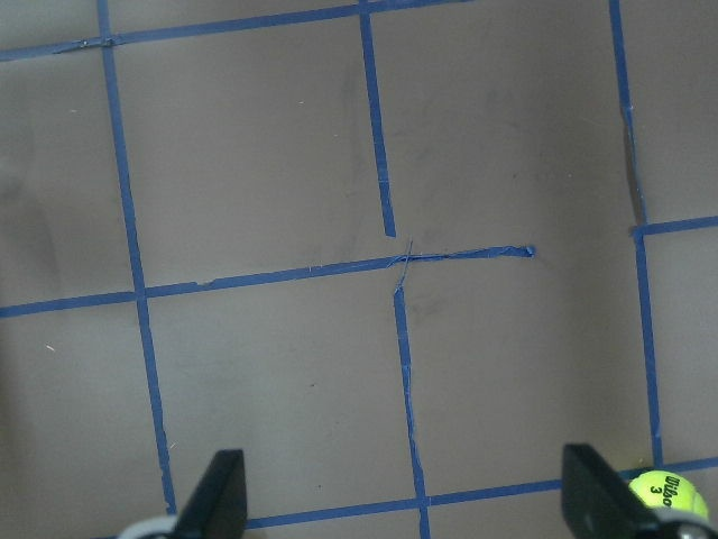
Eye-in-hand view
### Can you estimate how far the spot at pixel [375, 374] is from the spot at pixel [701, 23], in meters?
0.456 meters.

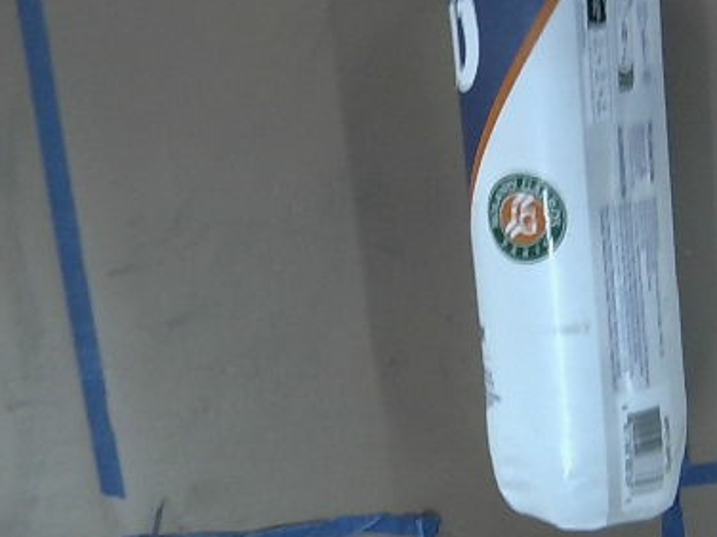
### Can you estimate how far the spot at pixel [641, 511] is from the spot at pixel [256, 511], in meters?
0.164 meters.

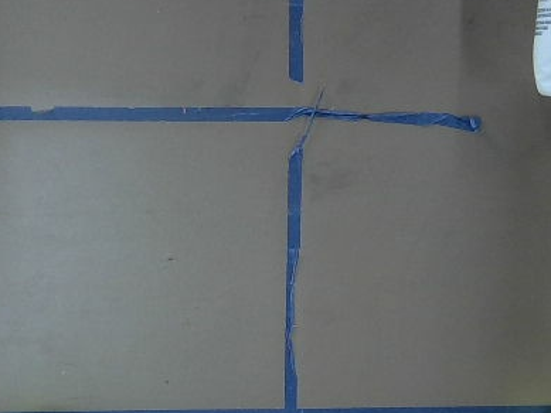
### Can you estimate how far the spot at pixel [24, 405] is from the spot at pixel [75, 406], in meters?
0.040 meters.

